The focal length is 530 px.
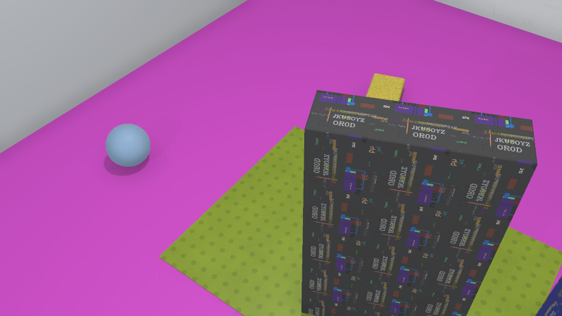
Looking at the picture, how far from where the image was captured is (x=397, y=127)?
17.14 inches

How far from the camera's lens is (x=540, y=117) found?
2.956 ft

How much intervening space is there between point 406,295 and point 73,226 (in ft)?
1.546

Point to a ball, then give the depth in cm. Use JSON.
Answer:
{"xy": [128, 145], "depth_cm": 79.2}

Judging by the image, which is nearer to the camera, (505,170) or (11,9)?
(505,170)

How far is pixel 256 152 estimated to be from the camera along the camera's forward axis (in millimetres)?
855

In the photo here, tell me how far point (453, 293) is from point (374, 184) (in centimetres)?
17.5

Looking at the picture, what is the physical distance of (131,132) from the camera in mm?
799

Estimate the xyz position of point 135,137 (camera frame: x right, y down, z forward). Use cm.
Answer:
(-21.8, -3.1, 79.9)

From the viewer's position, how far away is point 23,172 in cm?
83.4

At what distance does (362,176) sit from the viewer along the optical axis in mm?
460

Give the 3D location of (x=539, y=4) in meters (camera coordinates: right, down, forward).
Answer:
(0.504, -0.300, 1.037)

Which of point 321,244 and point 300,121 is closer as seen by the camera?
point 321,244

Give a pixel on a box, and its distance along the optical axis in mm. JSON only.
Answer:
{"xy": [406, 204], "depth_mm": 471}

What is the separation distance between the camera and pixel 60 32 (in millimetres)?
855

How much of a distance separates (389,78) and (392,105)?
501 mm

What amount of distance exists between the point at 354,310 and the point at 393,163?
252mm

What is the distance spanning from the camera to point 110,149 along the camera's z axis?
799 mm
